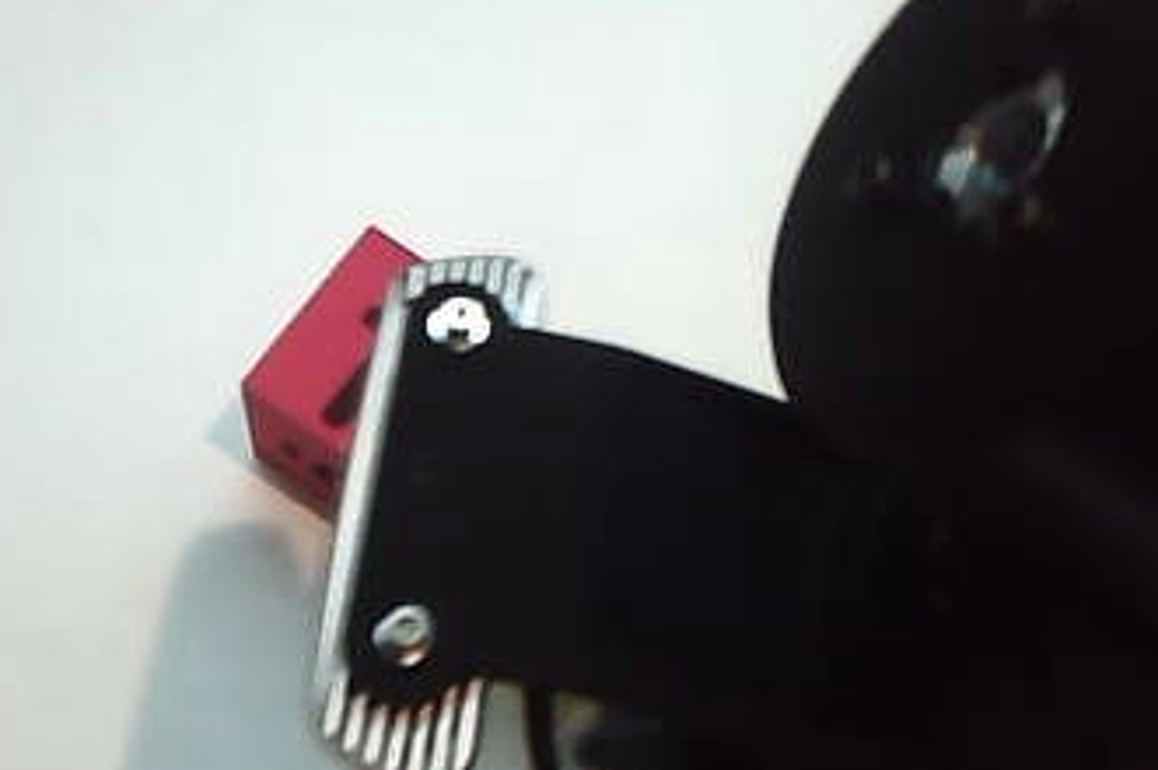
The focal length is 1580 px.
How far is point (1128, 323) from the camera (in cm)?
12.5
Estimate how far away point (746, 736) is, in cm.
21.1
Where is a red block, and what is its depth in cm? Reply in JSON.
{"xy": [316, 376], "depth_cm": 36.4}
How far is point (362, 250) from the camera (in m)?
0.376
